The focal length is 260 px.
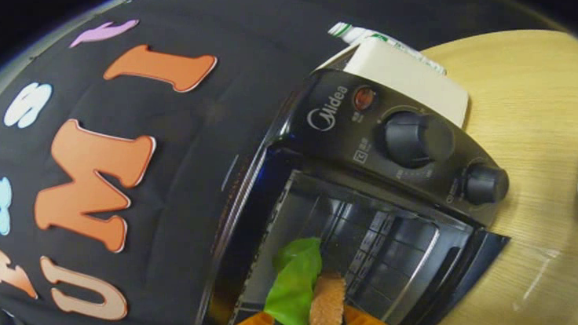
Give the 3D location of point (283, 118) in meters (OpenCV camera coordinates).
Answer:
(-0.003, -0.026, 0.127)

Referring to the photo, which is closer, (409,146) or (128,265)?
(409,146)

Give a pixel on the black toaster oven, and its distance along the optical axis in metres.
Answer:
(366, 187), 0.136 metres

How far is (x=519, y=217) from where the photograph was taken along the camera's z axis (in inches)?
5.50

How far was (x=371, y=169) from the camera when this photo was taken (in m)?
0.128

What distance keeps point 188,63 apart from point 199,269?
2.054ft

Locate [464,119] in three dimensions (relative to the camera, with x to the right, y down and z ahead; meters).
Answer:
(0.203, -0.072, 0.253)

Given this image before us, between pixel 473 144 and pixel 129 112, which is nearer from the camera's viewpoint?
pixel 473 144

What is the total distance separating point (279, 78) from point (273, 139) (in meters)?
0.580

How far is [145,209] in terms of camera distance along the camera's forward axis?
57.3cm

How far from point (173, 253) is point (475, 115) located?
70.6cm

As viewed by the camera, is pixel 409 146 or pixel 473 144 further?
pixel 473 144

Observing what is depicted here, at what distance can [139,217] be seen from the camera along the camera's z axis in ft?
1.864

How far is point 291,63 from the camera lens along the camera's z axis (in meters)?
0.657

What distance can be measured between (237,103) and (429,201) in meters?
0.569

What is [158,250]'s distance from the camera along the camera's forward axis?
22.71 inches

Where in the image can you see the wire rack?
(374,238)

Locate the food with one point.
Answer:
(307, 304)

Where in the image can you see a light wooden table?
(554,124)

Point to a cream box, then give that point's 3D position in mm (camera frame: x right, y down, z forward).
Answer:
(405, 77), at (115, -109, 236)

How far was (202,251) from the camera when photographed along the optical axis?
60.1 centimetres

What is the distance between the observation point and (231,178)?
0.620 metres
